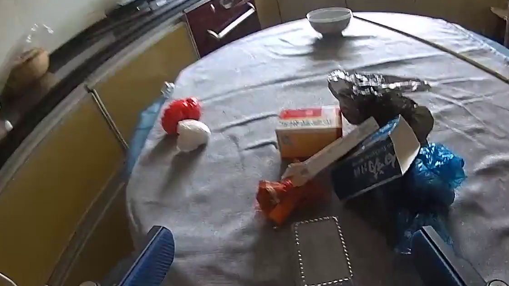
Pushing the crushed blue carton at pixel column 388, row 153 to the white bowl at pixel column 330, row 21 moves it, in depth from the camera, farther
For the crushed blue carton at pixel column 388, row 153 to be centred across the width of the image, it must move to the left.
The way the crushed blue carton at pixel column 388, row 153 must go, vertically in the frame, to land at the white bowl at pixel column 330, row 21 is up.
